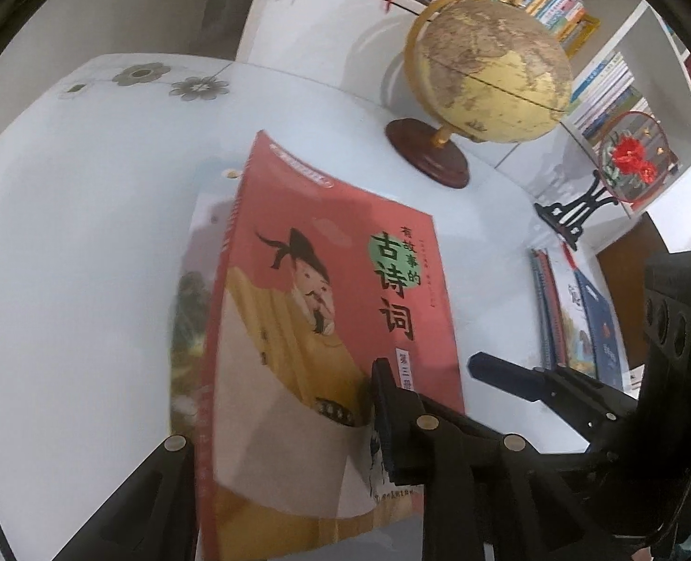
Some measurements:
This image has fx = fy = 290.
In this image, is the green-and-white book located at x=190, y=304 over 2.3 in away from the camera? Yes
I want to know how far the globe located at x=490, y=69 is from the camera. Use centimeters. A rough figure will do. 19
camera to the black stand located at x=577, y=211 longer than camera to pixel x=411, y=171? Yes
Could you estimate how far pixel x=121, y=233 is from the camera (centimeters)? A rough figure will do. 15
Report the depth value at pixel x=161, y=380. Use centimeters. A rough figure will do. 12
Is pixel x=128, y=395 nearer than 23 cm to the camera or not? Yes
